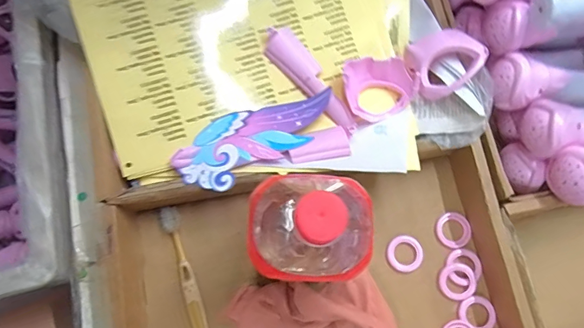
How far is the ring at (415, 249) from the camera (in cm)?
44.8
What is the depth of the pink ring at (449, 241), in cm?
45.7
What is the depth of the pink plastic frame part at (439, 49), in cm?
43.1
